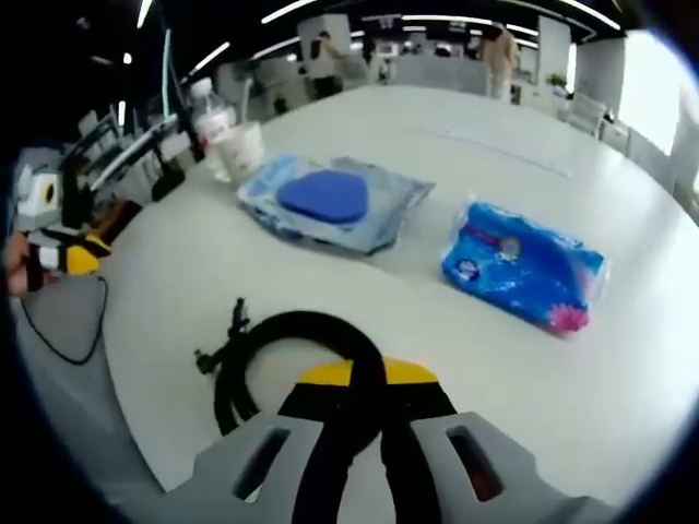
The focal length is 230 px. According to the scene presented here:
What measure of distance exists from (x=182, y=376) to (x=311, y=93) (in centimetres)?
394.8

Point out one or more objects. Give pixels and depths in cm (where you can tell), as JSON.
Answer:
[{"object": "coiled black cable", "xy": [286, 347]}, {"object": "blue tissue pack", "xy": [524, 265], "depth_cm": 14.4}]

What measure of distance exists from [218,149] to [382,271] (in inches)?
9.93

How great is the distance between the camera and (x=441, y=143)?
0.316 m

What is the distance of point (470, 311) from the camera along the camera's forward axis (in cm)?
13.9

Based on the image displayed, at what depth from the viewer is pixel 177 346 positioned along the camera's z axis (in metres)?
0.139

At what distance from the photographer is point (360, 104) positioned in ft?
1.834

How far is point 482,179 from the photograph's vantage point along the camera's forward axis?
0.239 m

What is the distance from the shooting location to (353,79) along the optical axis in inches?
88.01

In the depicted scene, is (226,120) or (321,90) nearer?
(226,120)

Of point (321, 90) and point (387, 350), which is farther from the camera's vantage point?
point (321, 90)

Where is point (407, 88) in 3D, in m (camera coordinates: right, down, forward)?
(0.194, -0.666, 0.733)

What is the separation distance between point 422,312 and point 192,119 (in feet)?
1.282

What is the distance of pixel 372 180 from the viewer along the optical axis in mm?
232

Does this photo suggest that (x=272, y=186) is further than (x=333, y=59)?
No

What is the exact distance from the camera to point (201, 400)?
0.111m

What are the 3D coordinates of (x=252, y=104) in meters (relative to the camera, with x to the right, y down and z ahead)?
(-1.998, -2.871, 3.346)
